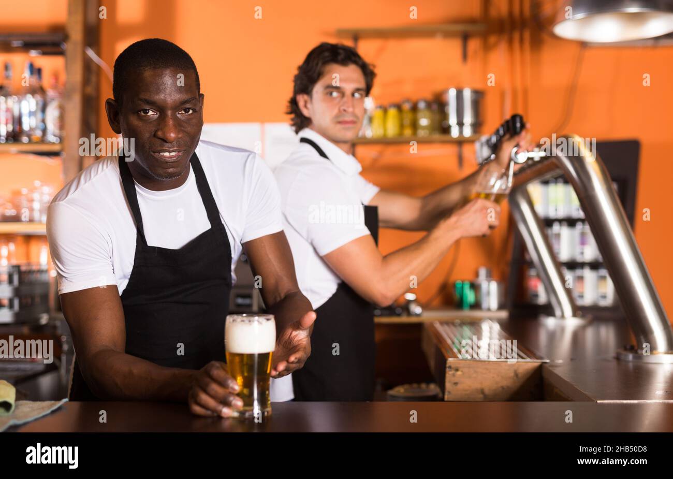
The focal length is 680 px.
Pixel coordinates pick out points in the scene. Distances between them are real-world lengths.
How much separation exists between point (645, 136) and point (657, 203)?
13.7 inches

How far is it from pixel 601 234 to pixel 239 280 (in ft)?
6.48

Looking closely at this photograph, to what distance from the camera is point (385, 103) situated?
3656 mm

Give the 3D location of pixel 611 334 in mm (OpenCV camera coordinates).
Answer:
(836, 288, 2076)

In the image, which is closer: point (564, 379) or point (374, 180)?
point (564, 379)

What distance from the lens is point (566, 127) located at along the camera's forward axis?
356 cm

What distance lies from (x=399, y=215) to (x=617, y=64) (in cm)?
196

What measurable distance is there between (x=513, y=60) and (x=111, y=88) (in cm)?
220

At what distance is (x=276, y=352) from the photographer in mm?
1121

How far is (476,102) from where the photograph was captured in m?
3.41

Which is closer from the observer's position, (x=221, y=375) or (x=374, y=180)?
(x=221, y=375)

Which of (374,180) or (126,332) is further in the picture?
(374,180)

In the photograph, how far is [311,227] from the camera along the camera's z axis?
164 cm

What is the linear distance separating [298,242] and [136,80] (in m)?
0.59

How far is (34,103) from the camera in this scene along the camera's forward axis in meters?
3.48

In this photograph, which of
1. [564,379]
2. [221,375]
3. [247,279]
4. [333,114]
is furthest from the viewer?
[247,279]

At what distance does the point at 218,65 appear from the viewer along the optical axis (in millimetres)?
3711

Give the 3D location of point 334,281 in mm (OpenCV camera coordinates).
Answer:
(-5, 107, 1717)

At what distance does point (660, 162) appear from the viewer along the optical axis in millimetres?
3488

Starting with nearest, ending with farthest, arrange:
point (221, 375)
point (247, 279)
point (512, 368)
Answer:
point (221, 375) → point (512, 368) → point (247, 279)

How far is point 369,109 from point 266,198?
209 centimetres

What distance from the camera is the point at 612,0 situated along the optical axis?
1917 millimetres

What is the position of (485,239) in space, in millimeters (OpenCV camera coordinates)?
(792, 0, 3631)
